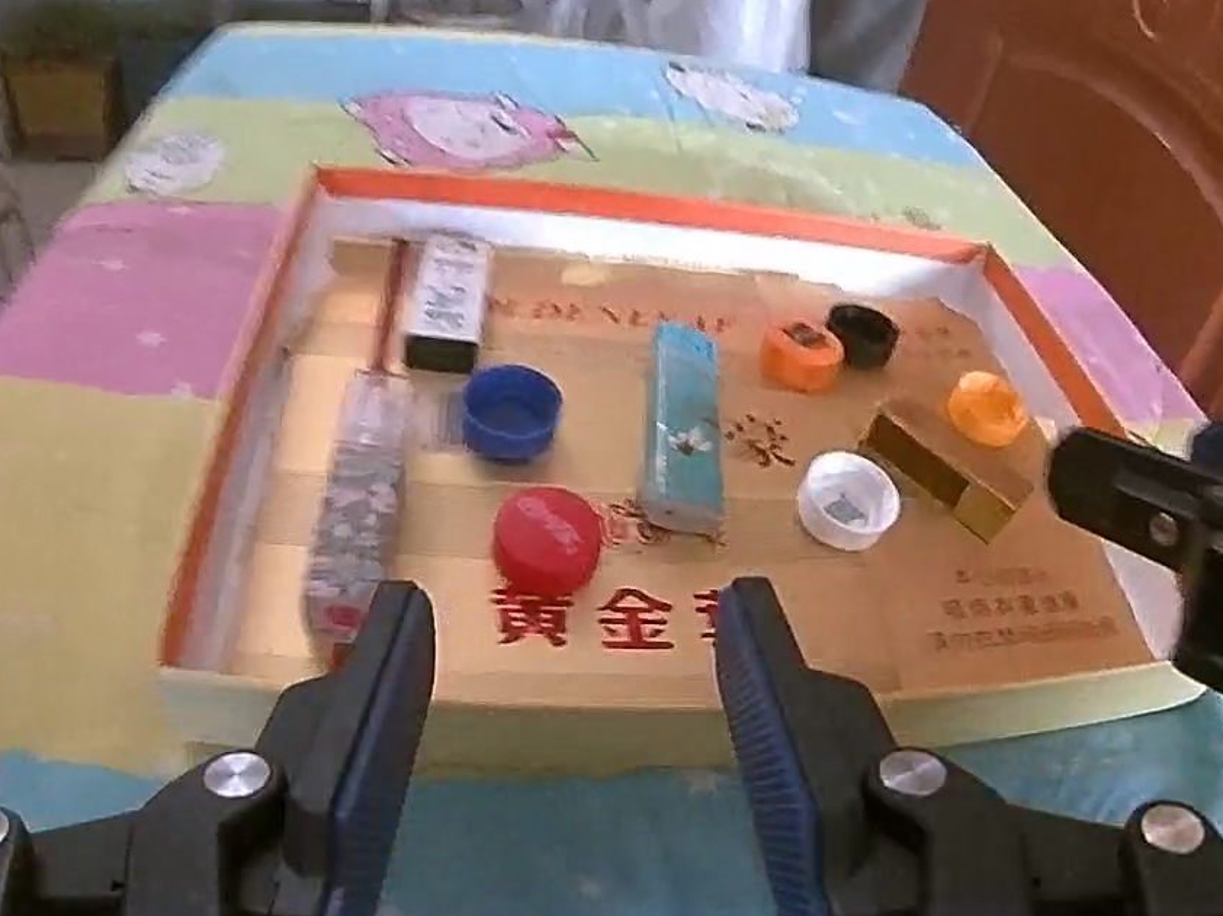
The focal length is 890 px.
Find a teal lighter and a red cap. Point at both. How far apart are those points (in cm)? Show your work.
Teal lighter: at (681, 495), depth ≈ 25.1 cm
Red cap: at (545, 534), depth ≈ 23.4 cm
Gap across the image ≈ 3.9 cm
Depth gap = 25.1 − 23.4 = 1.7 cm
Distance = √(gap across the image² + depth gap²) = √(3.9² + 1.7²) = 4.3 cm
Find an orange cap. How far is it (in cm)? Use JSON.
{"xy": [803, 357], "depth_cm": 31.1}
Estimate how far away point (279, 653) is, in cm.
20.5
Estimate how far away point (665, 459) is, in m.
0.259
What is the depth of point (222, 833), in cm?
6.9
